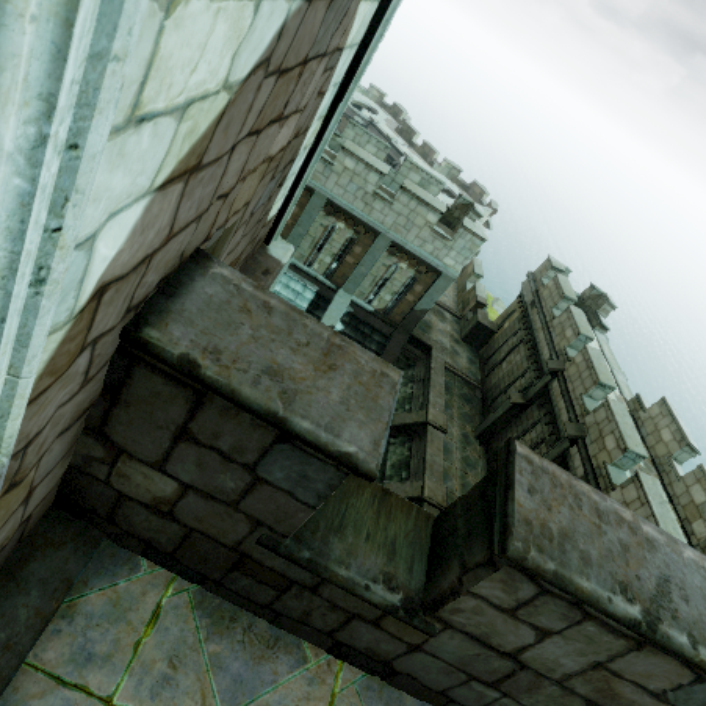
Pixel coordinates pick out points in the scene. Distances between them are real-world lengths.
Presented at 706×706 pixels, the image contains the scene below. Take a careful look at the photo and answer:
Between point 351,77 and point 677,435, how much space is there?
18.2 metres

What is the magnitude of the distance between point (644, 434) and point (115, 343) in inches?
809

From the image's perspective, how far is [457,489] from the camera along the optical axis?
18.9 meters

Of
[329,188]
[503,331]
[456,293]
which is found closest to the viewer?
[329,188]

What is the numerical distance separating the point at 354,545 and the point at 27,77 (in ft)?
9.22

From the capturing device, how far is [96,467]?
273 cm

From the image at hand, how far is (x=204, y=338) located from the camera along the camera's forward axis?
7.39 ft

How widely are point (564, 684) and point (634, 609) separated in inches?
32.2

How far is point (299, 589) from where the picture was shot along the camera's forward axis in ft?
10.0

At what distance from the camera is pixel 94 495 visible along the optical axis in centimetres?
286

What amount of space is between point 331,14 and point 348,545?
9.22 ft

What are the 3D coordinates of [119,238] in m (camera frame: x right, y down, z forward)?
(-0.69, -0.34, 1.44)

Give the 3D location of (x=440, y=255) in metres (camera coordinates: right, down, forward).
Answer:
(3.66, -4.18, 20.81)

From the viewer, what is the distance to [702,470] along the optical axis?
16184mm

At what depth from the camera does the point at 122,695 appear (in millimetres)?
2695

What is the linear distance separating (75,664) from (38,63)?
2.95 meters

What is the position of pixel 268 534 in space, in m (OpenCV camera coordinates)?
(-0.46, 0.96, 2.79)

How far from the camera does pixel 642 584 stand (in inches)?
110

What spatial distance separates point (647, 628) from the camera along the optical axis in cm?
264

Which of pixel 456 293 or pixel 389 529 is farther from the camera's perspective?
pixel 456 293

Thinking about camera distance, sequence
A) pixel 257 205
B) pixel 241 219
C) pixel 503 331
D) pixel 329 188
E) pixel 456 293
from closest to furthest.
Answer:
pixel 241 219
pixel 257 205
pixel 329 188
pixel 503 331
pixel 456 293

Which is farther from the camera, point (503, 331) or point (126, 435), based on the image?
point (503, 331)
